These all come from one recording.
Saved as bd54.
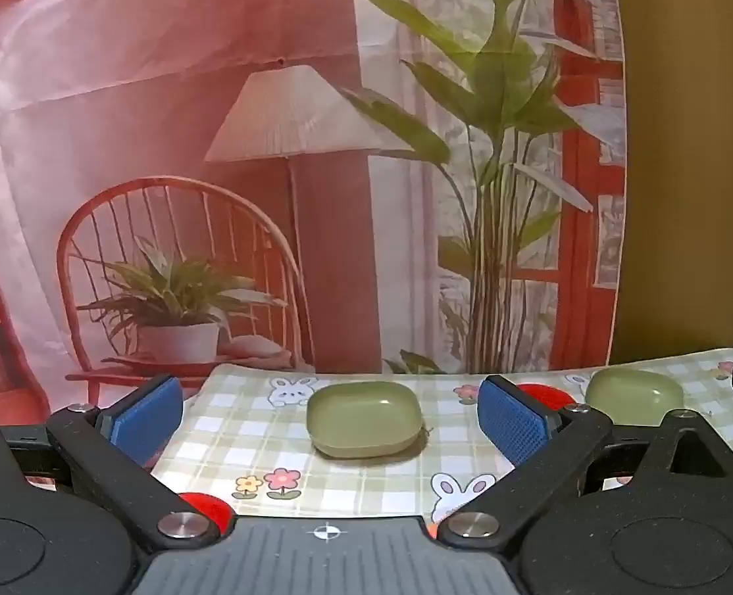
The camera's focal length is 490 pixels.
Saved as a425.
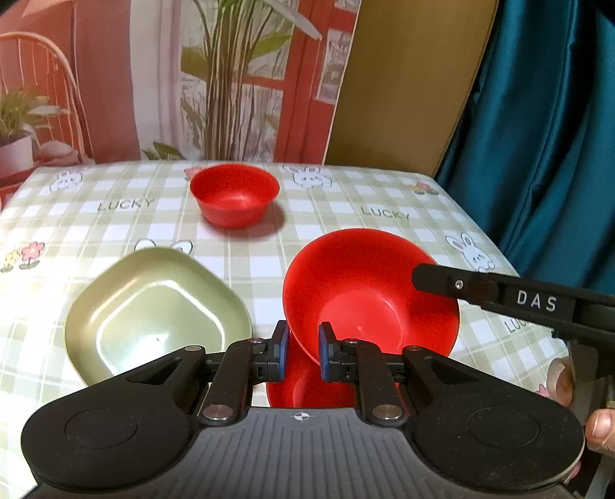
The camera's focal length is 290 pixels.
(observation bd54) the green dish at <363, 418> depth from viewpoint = 0.65 m
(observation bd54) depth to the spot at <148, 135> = 0.61 m
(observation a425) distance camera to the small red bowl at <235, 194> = 0.41 m
